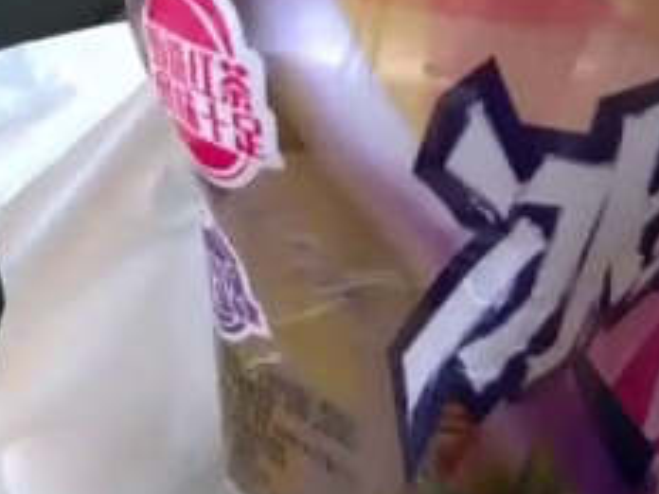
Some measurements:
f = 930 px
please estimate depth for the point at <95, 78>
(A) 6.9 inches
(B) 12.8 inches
(A) 6.9 inches

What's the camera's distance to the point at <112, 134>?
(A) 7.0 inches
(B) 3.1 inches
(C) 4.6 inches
(A) 7.0 inches

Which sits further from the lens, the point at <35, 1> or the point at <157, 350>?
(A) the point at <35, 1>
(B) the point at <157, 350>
(A) the point at <35, 1>

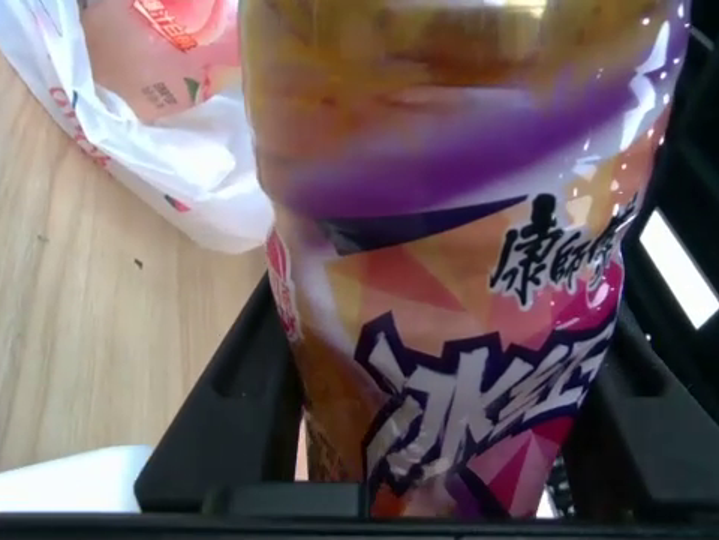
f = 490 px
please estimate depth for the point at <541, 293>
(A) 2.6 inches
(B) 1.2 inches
(A) 2.6 inches

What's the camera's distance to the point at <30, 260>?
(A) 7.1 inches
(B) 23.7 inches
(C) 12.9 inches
(A) 7.1 inches

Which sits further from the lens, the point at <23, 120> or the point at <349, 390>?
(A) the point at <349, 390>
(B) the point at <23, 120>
(B) the point at <23, 120>

